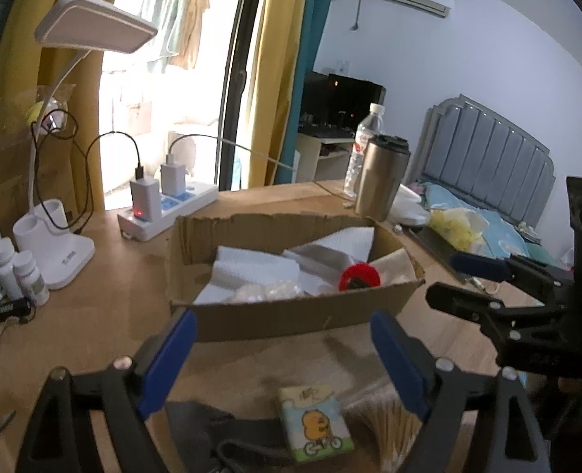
please estimate depth for point (423, 167)
about 1.93 m
Does the gap between the lens and point (110, 117) exceed 0.72 m?
yes
If you measured from the camera, would point (86, 328) or point (128, 162) be closer?
point (86, 328)
